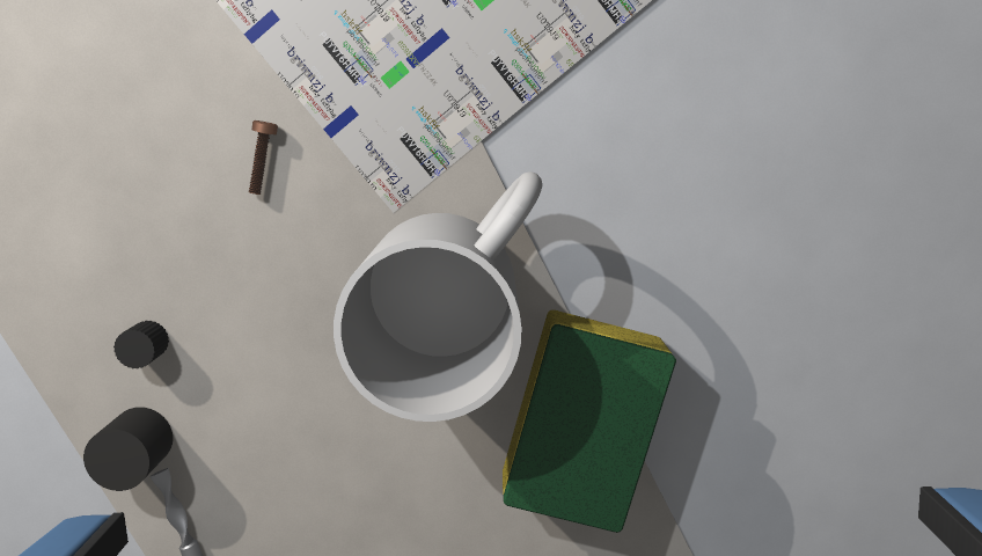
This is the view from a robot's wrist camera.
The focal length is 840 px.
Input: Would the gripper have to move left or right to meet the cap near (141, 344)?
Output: Left, as far as I can tell.
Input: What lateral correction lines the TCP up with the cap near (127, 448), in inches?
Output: About 7 in left.
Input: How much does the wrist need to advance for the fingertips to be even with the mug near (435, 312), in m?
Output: Something like 0.30 m.
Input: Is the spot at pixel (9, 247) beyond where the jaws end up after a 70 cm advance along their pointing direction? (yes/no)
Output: No
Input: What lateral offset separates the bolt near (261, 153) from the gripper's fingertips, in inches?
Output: It's 4 in left.
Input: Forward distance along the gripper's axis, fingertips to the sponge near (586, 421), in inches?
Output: Roughly 11 in.
